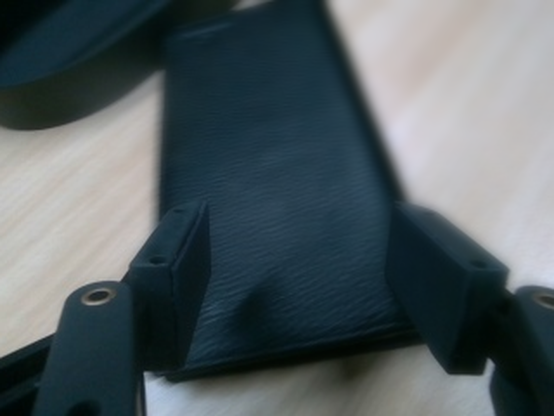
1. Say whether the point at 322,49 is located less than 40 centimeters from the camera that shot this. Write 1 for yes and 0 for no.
1
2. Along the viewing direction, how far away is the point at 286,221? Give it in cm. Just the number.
14
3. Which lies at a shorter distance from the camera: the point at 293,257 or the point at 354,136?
point at 293,257
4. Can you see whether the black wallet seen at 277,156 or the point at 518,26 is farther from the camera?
point at 518,26
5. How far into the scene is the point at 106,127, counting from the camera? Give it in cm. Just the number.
20
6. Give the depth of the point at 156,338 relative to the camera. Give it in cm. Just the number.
7
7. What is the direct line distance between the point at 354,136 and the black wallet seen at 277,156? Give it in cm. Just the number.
3
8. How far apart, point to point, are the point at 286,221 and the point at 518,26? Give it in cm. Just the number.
16
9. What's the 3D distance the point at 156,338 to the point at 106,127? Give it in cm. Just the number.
16
